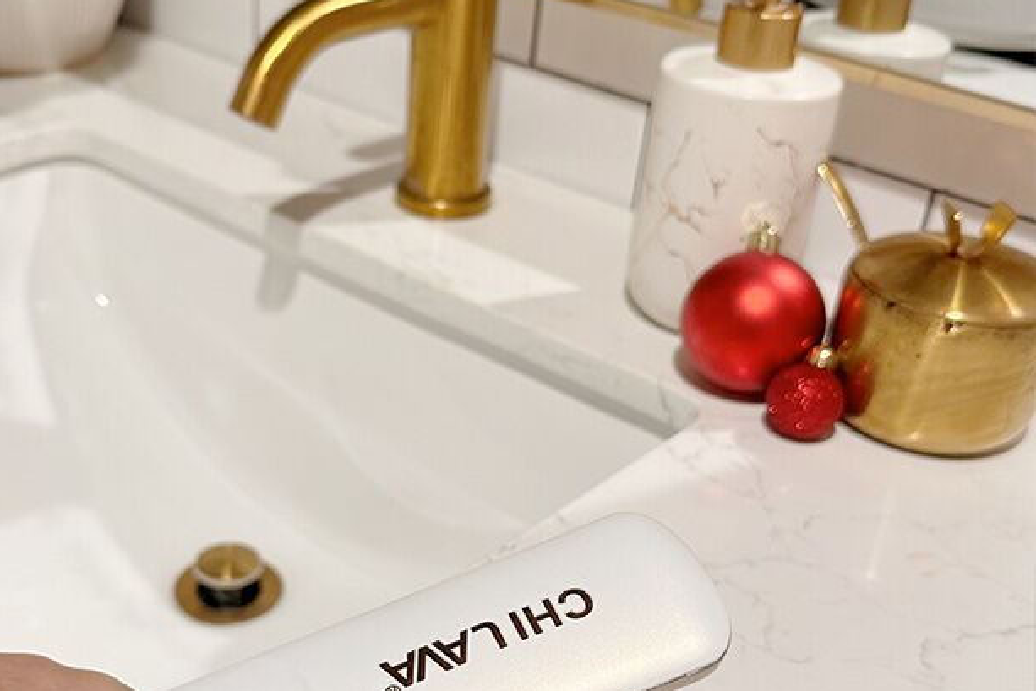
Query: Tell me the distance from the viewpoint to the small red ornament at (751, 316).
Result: 66.3 centimetres.
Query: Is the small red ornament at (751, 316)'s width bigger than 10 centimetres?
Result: No.
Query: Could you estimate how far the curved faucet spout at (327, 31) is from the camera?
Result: 73.4 centimetres.
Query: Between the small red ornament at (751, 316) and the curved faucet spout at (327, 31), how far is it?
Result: 20.1 centimetres.
